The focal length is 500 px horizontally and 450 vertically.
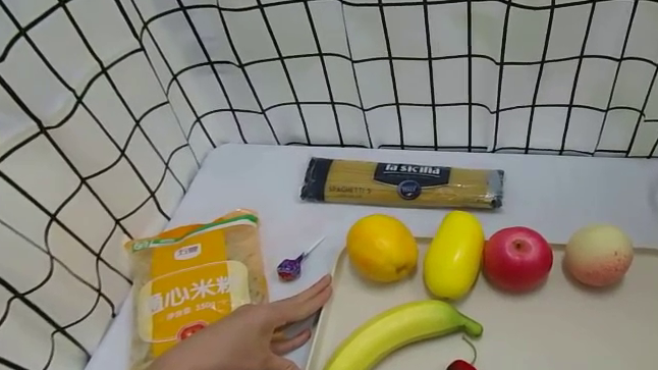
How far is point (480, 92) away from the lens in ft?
2.131

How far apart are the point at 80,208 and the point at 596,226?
0.543 metres

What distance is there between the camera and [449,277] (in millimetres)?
534

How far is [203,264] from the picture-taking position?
60.6cm

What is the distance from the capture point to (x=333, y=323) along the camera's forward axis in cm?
56.5

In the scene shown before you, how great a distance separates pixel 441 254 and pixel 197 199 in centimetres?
35.8

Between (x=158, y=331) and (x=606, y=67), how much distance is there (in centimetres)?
61.4

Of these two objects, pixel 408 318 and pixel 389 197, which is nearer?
pixel 408 318

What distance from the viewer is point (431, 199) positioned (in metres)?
0.643

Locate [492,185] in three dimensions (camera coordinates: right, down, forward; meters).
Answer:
(0.215, 0.002, 0.635)

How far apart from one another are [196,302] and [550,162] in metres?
0.493

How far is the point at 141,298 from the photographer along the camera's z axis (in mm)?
598

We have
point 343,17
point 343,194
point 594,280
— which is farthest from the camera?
point 343,194

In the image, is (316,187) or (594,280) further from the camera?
(316,187)

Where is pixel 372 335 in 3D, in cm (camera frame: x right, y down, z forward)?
(4.4, 16.7, 50.6)

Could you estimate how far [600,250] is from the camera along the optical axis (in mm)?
493

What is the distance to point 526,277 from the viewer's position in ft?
1.723

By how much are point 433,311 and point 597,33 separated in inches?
16.32

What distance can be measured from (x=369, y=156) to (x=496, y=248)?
0.254 metres

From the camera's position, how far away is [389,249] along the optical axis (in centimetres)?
54.5

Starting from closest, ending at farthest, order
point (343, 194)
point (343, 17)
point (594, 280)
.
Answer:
point (594, 280), point (343, 17), point (343, 194)

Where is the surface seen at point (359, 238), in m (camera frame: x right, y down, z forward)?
(0.034, 0.066, 0.561)
